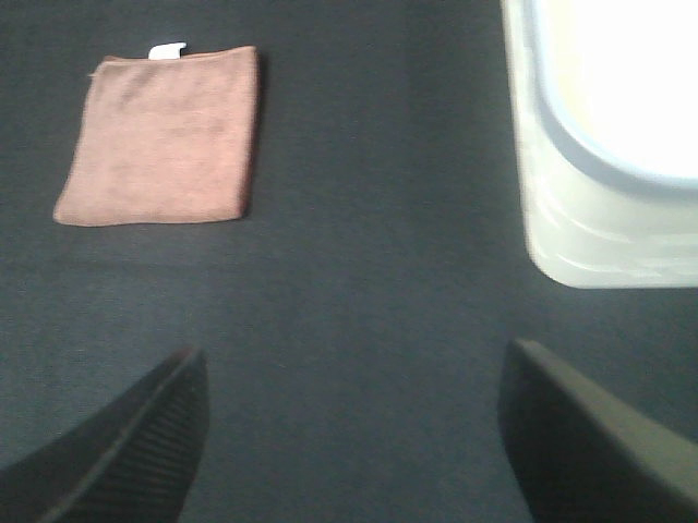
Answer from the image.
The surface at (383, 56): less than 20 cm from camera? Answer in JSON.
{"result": false}
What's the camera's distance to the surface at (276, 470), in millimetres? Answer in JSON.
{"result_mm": 386}
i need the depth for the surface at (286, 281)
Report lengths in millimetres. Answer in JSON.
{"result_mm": 432}
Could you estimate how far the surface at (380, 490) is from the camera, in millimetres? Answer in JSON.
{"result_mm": 369}
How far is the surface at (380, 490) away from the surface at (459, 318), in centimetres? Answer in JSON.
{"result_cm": 13.0}
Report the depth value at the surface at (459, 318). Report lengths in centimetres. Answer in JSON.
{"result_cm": 39.7}
